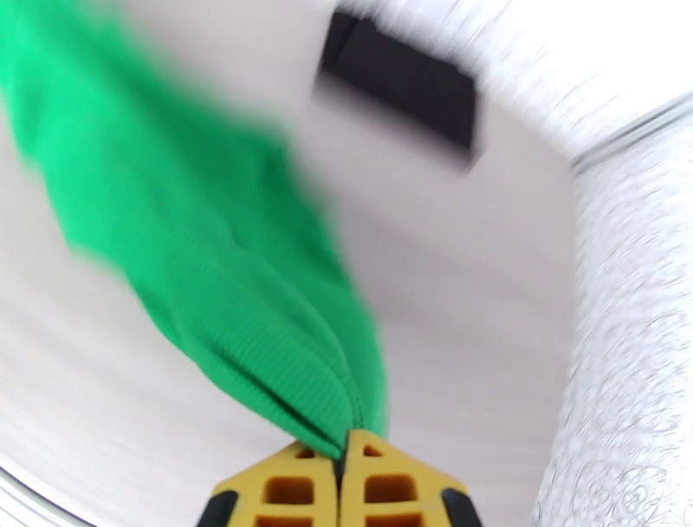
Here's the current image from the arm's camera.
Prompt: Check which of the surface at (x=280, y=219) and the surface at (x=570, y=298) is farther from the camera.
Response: surface at (x=570, y=298)

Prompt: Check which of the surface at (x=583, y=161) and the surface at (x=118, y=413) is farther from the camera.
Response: surface at (x=583, y=161)

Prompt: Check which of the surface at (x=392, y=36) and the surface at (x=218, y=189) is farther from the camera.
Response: surface at (x=392, y=36)

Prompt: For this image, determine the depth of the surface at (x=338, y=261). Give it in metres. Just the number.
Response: 0.335

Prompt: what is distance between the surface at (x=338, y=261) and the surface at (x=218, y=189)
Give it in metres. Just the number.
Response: 0.126

